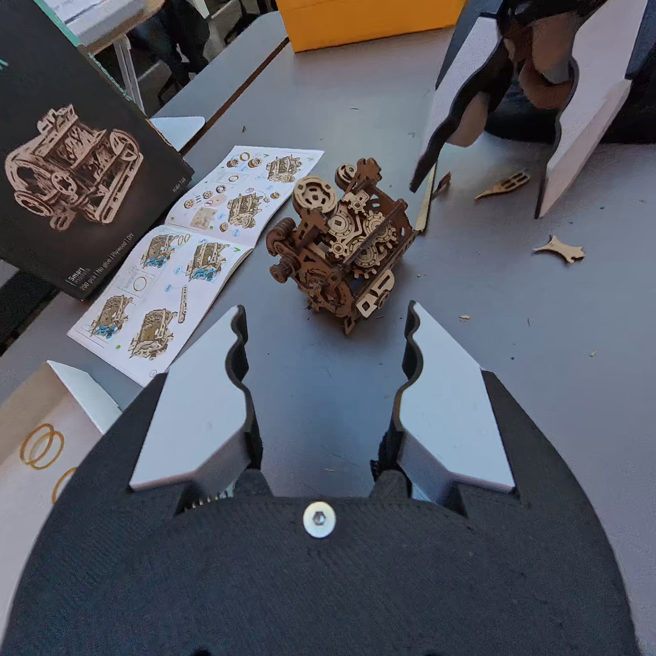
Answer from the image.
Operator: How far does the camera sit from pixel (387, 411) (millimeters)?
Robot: 170 millimeters
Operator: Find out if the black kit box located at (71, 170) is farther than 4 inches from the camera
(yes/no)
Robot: yes
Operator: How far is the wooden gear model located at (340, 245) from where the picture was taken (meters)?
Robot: 0.160 meters
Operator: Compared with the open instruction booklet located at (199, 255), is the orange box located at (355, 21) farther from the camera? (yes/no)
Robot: yes
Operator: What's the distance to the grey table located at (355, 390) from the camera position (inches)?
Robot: 7.1 inches
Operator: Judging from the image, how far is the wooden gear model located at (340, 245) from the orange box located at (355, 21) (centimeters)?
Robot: 48.9 centimeters
